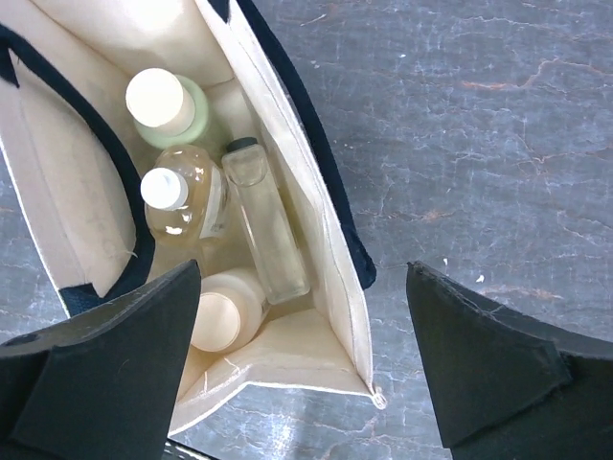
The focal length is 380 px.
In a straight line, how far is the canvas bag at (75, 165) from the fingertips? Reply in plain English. I'd put it at 0.208 metres.
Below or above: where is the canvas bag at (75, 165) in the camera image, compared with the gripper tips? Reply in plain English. In the camera image, the canvas bag at (75, 165) is above the gripper tips.
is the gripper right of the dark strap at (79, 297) yes
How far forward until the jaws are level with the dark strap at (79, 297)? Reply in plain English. Approx. 0.021 metres.
